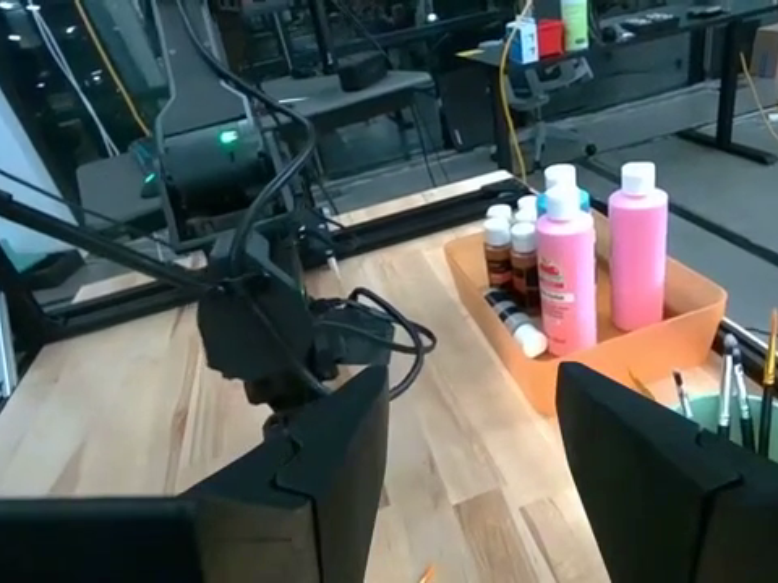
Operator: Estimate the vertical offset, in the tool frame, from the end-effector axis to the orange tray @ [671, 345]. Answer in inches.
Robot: down 5.5
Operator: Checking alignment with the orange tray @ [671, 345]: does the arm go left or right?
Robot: right
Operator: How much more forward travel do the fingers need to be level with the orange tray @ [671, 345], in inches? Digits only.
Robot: 11.8
